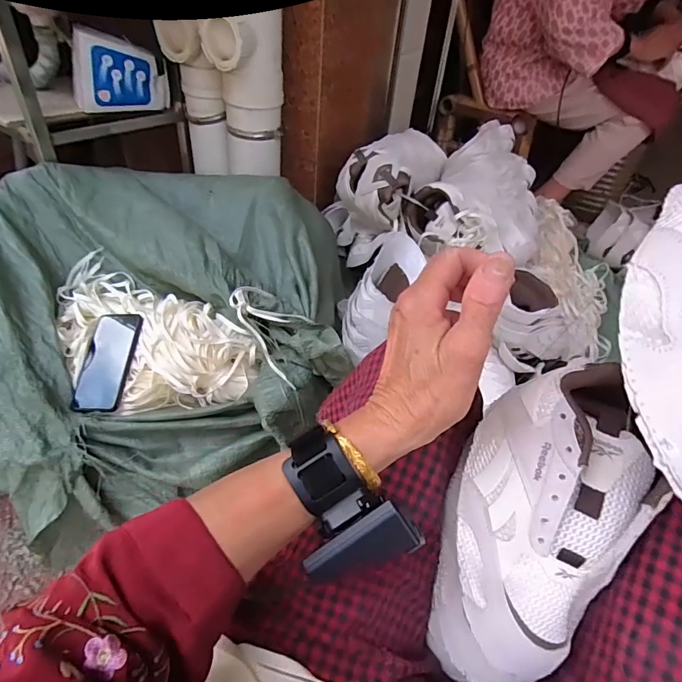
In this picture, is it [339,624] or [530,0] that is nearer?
[339,624]

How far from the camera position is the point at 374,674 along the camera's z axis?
30.3 cm

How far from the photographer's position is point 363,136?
1.087 m

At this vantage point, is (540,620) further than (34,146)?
No

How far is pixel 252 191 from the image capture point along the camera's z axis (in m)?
0.856

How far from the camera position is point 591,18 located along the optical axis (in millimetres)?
953

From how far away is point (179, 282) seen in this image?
711mm

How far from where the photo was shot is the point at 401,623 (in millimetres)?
340

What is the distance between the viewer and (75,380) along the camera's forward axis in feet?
2.205

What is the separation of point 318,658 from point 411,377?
0.690 feet

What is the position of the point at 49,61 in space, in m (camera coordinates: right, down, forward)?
(-0.612, -0.586, 0.922)

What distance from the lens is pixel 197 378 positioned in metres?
0.661

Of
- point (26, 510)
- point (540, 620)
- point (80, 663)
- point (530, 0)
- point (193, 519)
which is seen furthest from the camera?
point (530, 0)

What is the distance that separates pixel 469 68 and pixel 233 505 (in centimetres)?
137.8

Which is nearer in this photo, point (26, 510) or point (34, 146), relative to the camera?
point (26, 510)

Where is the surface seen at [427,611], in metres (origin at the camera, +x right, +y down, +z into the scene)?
(0.069, 0.216, 0.351)

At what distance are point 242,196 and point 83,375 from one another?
0.434 metres

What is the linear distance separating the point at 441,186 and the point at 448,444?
597mm

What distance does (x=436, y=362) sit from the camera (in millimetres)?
250

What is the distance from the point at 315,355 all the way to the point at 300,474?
0.358 m

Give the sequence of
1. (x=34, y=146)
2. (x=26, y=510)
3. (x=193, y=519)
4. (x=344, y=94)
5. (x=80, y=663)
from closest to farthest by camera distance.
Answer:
(x=80, y=663) → (x=193, y=519) → (x=26, y=510) → (x=34, y=146) → (x=344, y=94)

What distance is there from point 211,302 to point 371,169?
381 mm

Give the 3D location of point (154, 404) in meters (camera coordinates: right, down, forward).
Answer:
(-0.284, 0.096, 0.667)
